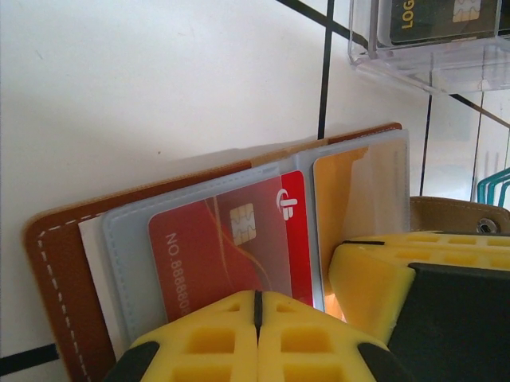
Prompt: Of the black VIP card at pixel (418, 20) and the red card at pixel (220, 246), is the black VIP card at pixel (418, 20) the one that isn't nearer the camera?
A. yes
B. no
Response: A

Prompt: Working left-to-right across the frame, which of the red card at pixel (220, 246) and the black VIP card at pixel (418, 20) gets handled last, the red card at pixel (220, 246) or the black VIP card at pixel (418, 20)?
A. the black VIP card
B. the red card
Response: A

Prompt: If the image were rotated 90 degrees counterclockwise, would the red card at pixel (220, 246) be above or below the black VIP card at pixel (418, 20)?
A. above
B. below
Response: B

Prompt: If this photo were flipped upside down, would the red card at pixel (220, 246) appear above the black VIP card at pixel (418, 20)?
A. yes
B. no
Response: A

